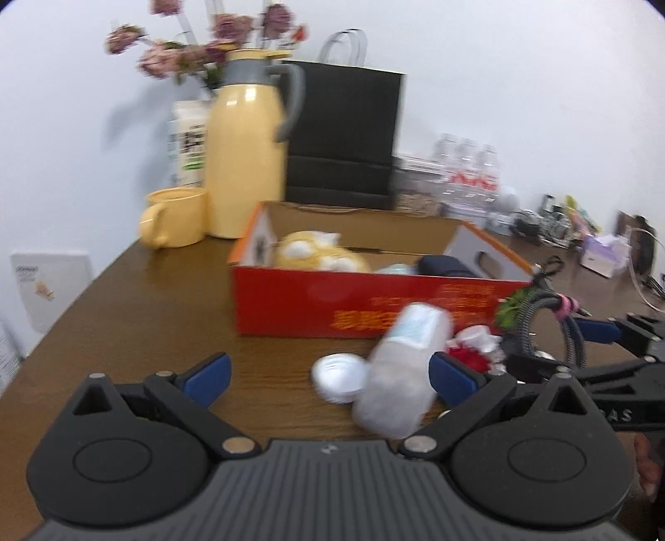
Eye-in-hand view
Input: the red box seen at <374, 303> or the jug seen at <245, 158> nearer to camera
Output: the red box
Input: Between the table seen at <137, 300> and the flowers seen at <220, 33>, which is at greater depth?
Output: the flowers
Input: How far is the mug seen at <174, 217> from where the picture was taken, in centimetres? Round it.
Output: around 41 centimetres
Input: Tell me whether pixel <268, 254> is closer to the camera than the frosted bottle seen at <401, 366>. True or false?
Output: false
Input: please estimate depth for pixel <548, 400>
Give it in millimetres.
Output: around 69 millimetres
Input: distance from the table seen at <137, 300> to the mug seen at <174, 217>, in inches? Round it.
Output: around 6 inches
